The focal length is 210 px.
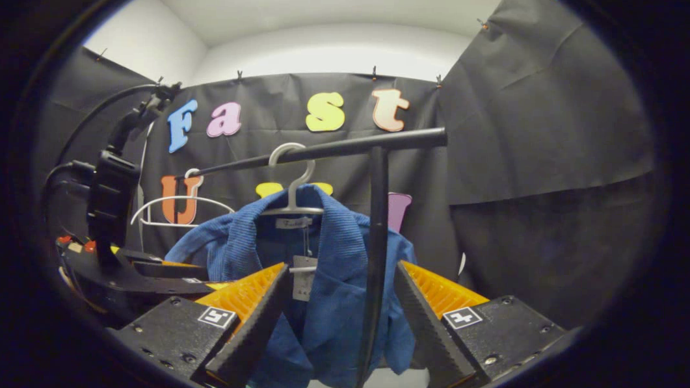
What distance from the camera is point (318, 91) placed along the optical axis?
38.25 inches

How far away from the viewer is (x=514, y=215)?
1.521 ft

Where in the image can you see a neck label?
(289, 223)

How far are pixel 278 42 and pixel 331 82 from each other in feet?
3.274

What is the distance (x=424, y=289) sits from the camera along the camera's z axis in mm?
106

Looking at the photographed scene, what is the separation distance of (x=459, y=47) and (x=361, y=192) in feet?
6.309

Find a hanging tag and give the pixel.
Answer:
(302,277)

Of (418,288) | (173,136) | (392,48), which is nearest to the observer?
(418,288)

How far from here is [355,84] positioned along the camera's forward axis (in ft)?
3.214

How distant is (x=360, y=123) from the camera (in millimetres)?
934

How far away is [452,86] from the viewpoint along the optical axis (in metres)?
0.793

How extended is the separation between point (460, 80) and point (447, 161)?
45.7cm

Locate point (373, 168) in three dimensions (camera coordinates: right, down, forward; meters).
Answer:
(0.027, -0.027, 0.189)

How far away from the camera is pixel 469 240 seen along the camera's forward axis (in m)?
0.699

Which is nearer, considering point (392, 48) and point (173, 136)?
point (173, 136)

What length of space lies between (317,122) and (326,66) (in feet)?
1.673

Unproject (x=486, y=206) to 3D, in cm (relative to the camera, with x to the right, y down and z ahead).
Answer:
(50.4, 5.9, 61.2)

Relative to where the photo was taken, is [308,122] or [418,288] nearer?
[418,288]

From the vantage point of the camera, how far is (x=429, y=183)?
900mm
